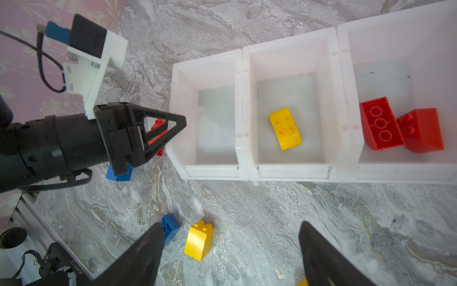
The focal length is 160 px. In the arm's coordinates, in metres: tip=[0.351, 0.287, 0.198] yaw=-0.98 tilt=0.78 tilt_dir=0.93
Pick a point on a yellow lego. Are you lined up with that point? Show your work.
Yellow lego: at (199, 240)
Going straight down, the gripper lands at: (262, 201)
Error right in the image ≈ -0.098 m
Error up in the image ≈ -0.055 m
Image right, in the arm's axes = (cos(yaw), sin(yaw)) = (cos(-0.98), sin(-0.98)) = (0.557, -0.830)
Image up, in the arm's axes = (-sin(yaw), cos(yaw)) = (0.830, 0.557)
Move = error right × image right + error up × image up = -0.098 × (0.557, -0.830) + (-0.055) × (0.830, 0.557) = (-0.100, 0.051) m
Goal = tip + move = (0.351, 0.287) + (-0.100, 0.051) = (0.251, 0.338) m
Distance to move = √((-0.100)² + 0.051²) = 0.112 m
Lined up (within 0.02 m)? 0.112 ≥ 0.02, so no
